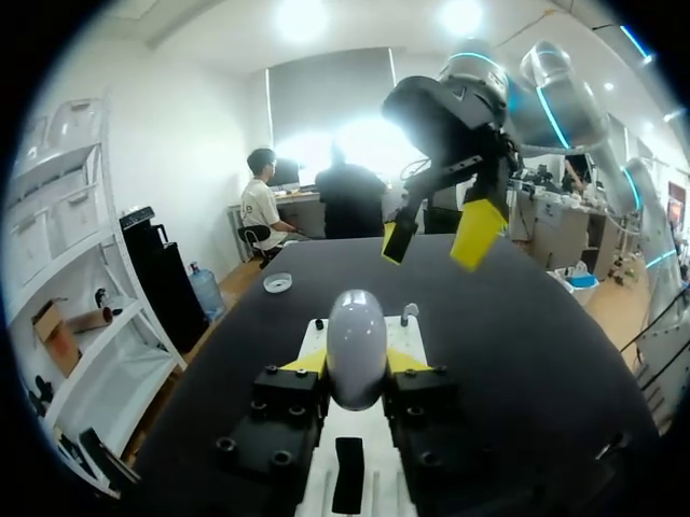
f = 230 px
Along the camera's viewing axis, pixel x=253, y=148 is 2465 millimeters out.
Along the camera's viewing axis, pixel x=375, y=270 is 478 millimeters out.
Along the camera's viewing axis, the case at x=356, y=341 is 75 millimeters out.
Along the camera's viewing axis, pixel x=482, y=106 is 166 millimeters out.
Along the camera's viewing axis, pixel x=267, y=119 is 2292 millimeters out.
Along the camera's viewing axis, pixel x=244, y=120 is 2158 millimeters out.
